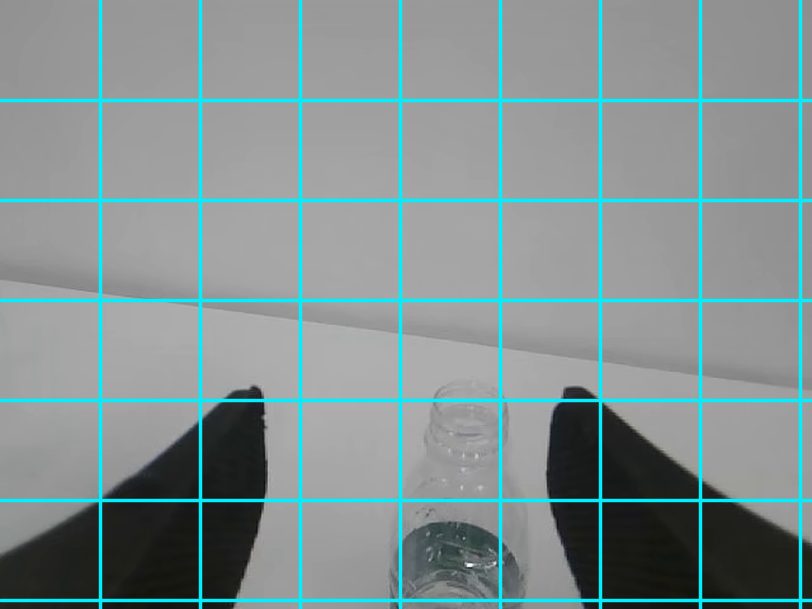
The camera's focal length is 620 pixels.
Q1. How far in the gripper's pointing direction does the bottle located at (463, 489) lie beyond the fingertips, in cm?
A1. about 8.2 centimetres

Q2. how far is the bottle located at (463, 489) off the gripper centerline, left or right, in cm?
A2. right: 2.4 centimetres

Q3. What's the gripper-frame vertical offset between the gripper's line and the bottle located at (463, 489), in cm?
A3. down: 9.6 centimetres

